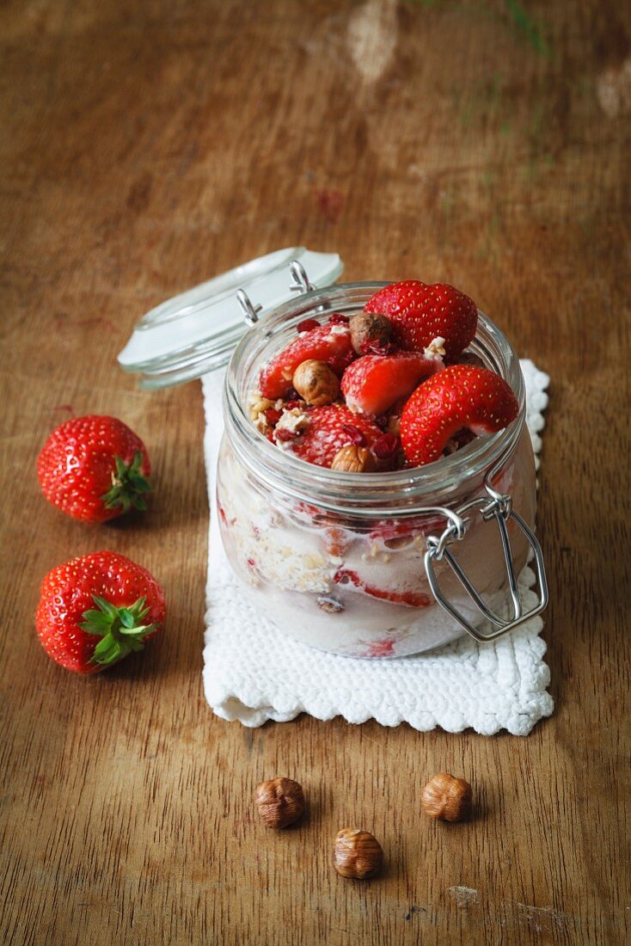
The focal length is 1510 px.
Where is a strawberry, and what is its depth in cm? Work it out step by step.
Location: (102, 621)
Edge pixels: (39, 641), (156, 580)
Apparent size = √((156 - 39)² + (641 - 580)²) = 132 px
True size ≈ 4.3 cm
Distance = focal length · true size / apparent size = 1510 · 4.3 / 132 = 49.2 cm
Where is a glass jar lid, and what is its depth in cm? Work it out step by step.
Location: (218, 315)
Edge pixels: (124, 370), (338, 254)
Apparent size = √((338 - 124)² + (370 - 254)²) = 243 px
True size ≈ 8.8 cm
Distance = focal length · true size / apparent size = 1510 · 8.8 / 243 = 54.7 cm
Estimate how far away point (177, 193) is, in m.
0.71
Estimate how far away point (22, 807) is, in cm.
47.8
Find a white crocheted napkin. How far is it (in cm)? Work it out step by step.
Location: (356, 684)
Edge pixels: (205, 618), (546, 684)
Apparent size = √((546 - 205)² + (684 - 618)²) = 347 px
True size ≈ 11.4 cm
Distance = focal length · true size / apparent size = 1510 · 11.4 / 347 = 49.6 cm
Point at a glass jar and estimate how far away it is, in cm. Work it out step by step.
Location: (376, 521)
Edge pixels: (225, 425), (537, 612)
Apparent size = √((537 - 225)² + (612 - 425)²) = 364 px
True size ≈ 11.3 cm
Distance = focal length · true size / apparent size = 1510 · 11.3 / 364 = 46.9 cm
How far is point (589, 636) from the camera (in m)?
0.51
